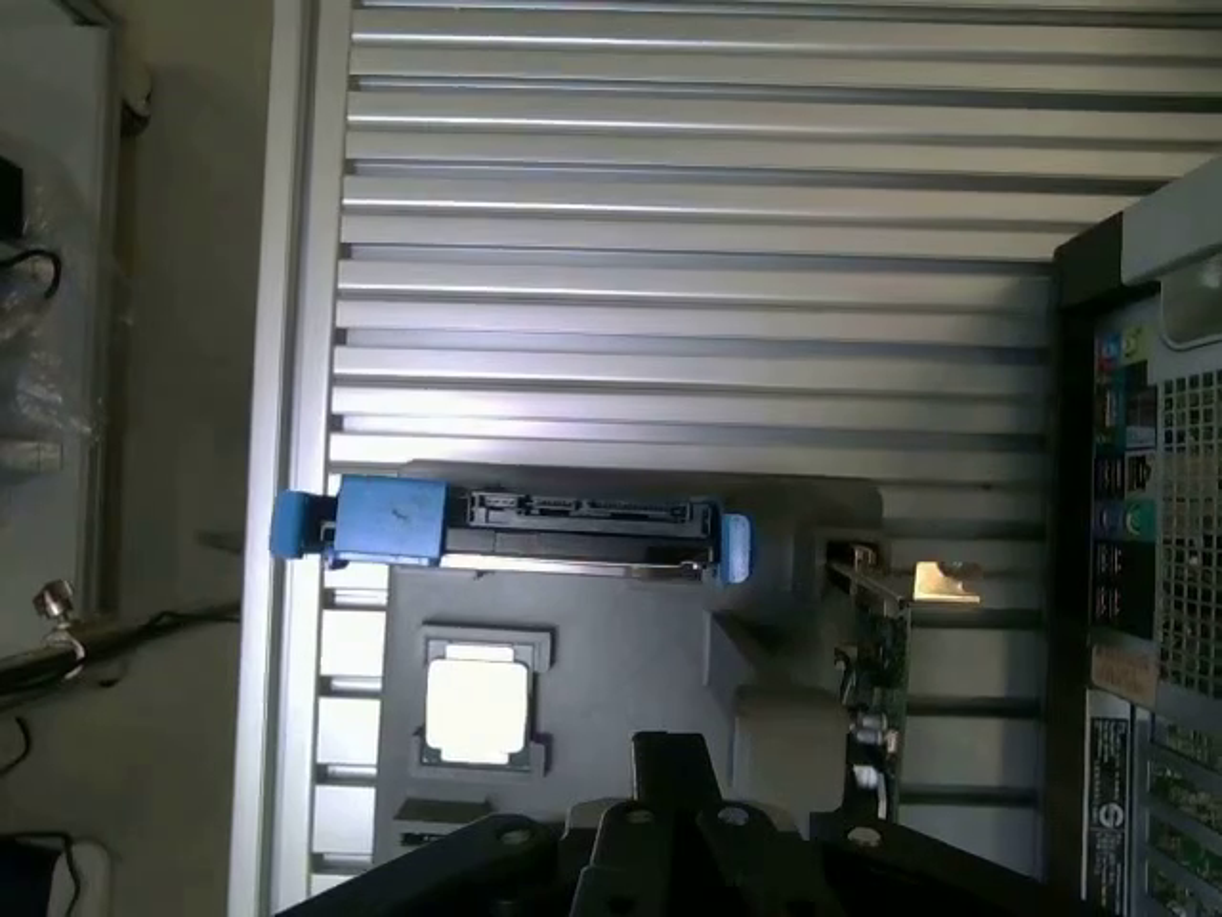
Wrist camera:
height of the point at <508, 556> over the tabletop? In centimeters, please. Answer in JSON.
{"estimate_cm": 15.7}
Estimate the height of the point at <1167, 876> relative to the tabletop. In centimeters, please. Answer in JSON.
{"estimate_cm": 3.3}
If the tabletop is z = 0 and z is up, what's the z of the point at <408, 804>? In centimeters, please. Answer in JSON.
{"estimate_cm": 1.8}
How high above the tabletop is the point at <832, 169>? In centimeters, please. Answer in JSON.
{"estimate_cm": 0.0}
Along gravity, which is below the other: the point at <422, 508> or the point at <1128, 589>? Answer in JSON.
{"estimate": "point at <1128, 589>"}
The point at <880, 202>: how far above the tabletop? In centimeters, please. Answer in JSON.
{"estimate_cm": 0.0}
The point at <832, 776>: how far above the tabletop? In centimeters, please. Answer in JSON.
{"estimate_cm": 14.6}
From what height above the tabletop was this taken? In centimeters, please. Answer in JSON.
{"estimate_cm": 33.8}
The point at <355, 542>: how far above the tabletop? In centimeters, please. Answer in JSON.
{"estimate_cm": 16.3}
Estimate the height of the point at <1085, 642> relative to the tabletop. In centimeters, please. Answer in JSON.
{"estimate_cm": 1.6}
